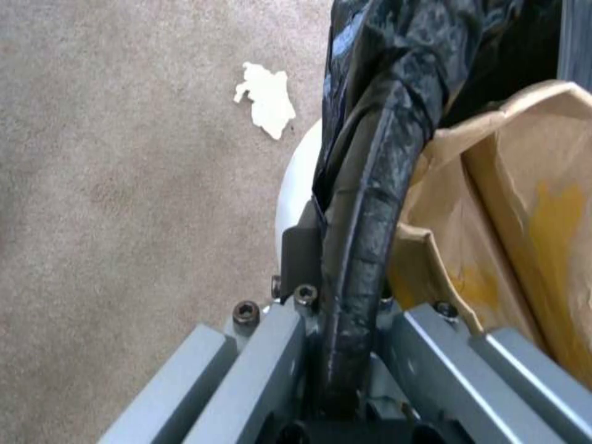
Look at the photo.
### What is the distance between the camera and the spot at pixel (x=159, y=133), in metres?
0.446

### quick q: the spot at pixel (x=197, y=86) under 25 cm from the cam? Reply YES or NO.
NO

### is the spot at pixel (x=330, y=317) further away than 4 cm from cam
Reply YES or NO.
YES

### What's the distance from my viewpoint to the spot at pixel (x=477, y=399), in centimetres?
6.4

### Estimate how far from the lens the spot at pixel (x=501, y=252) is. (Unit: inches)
5.3

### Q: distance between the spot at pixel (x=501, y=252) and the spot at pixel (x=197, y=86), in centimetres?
46.7

